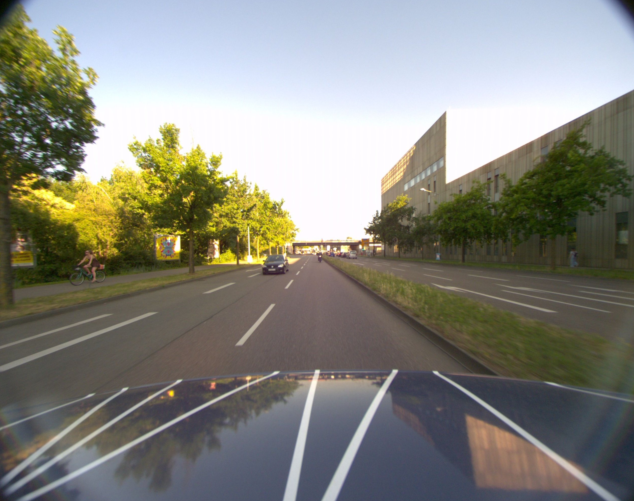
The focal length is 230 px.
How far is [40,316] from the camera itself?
246 inches

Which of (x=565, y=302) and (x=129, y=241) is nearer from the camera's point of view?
(x=565, y=302)

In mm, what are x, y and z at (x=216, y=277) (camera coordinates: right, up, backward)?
(-7227, -1968, -16537)

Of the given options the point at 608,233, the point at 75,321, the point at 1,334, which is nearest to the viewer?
the point at 1,334

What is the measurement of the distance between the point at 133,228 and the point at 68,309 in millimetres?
14955

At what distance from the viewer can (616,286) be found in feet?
34.2

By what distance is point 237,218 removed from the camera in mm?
26024

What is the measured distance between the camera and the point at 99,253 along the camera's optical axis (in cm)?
1709

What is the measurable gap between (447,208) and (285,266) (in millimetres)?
19677

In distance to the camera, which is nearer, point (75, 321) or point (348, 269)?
point (75, 321)

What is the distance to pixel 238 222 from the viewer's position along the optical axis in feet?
79.1

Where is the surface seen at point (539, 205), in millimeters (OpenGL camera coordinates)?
(17926, 3598, -18488)

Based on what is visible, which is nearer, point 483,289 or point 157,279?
point 483,289

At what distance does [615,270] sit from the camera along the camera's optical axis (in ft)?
51.3

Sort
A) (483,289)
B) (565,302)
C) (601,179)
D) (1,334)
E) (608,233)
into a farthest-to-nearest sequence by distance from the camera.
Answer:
(608,233) > (601,179) > (483,289) > (565,302) > (1,334)

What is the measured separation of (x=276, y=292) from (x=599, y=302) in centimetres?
1071

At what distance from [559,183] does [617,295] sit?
36.6 ft

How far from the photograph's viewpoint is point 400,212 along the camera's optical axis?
4253cm

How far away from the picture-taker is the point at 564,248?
72.6ft

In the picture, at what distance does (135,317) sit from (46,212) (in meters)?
15.8

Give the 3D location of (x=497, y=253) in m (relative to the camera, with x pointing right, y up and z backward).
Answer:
(23.86, -0.39, -30.33)

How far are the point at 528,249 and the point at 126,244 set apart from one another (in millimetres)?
39719

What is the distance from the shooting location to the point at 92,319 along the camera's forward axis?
6.28m
